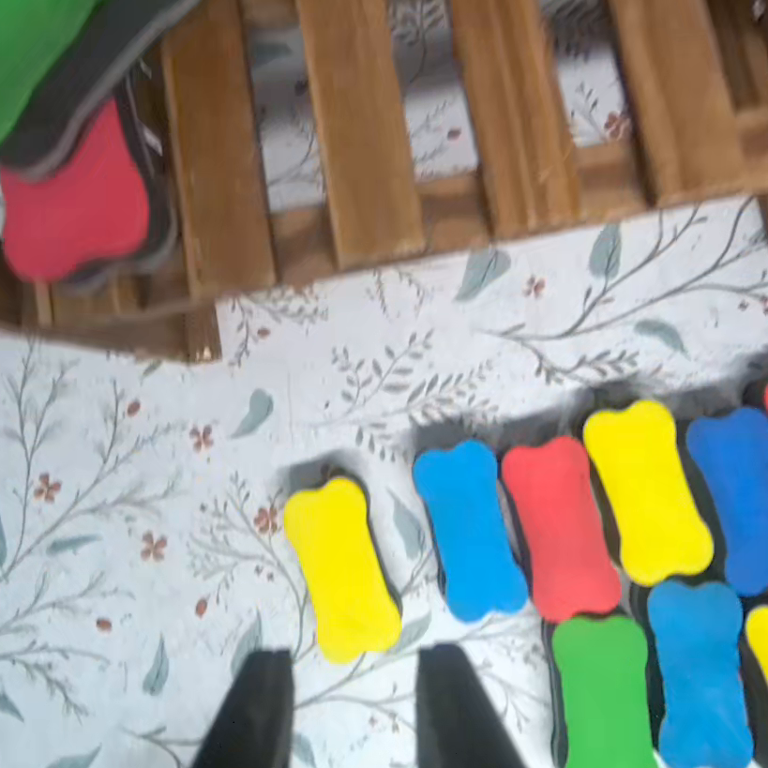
Input: Could you tell me whether the yellow eraser at (323, 514) would fit into a gap 6.7 centimetres wide?
Output: yes
Input: What is the Euclidean distance between the yellow eraser at (323, 514) and the blue eraser at (455, 474)? Roughly is fine. Say it as you would aloud.
Output: six centimetres
Input: I need the width of the blue eraser at (455, 474). Roughly is fine. Say it as you would aloud.
Output: three centimetres
